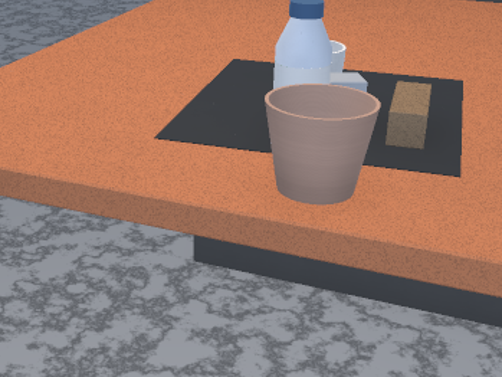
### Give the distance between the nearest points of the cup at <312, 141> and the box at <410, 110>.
8.4 centimeters

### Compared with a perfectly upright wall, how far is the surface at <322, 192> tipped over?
10°

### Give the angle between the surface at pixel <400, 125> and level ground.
90°

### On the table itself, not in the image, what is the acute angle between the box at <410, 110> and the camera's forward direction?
12°

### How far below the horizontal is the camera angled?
25°

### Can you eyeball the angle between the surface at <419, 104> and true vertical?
90°

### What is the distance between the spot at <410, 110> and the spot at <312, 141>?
17.7 centimeters

